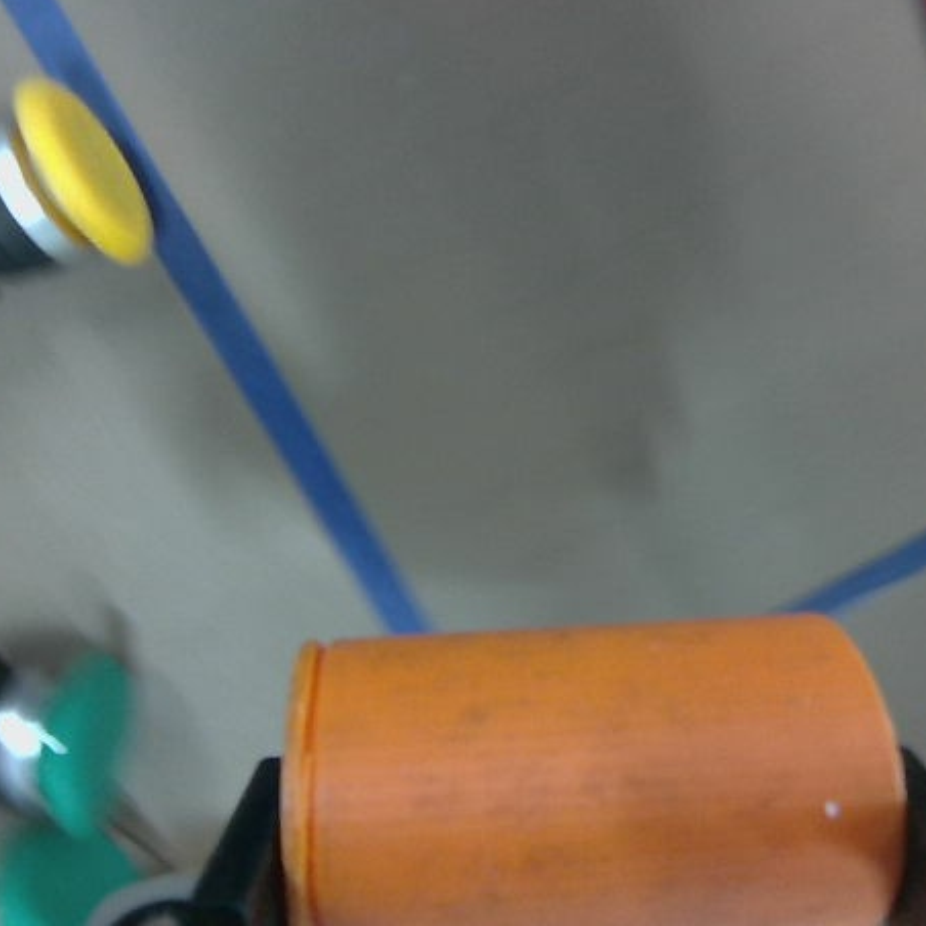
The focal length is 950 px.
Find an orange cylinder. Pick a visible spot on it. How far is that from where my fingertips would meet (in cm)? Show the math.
Where the fingertips would meet: at (577, 778), depth ~ 16.0 cm
Orange cylinder: at (683, 773), depth ~ 11.5 cm
Ahead = object depth - fingertip depth = 11.5 - 16.0 = -4.5 cm
Right of the fingertips ~ 0.9 cm
Down from the fingertips ~ -1.7 cm
Straight-line distance = sqrt(ahead**2 + right**2 + down**2) = sqrt((-4.5)**2 + 0.9**2 + (-1.7)**2) = 4.9 cm
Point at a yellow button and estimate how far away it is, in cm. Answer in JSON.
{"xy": [80, 169], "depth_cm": 21.6}
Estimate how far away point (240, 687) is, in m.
0.277
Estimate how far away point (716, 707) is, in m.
0.120
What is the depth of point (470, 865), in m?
0.111
